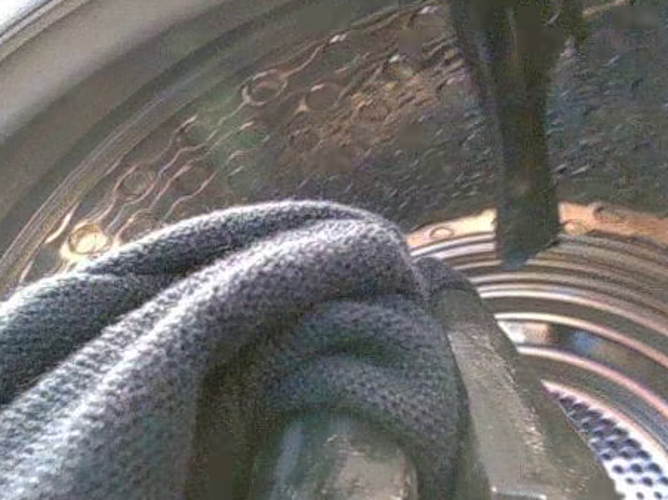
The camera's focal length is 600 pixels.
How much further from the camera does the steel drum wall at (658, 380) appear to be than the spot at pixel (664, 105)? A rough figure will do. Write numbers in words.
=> fourteen centimetres
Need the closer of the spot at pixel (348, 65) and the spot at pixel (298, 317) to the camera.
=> the spot at pixel (298, 317)
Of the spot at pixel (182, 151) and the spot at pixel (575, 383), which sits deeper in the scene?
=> the spot at pixel (575, 383)
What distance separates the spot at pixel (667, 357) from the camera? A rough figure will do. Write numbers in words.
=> fifty-four centimetres
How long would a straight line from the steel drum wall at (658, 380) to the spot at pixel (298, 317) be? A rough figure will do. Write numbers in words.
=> fifty-eight centimetres
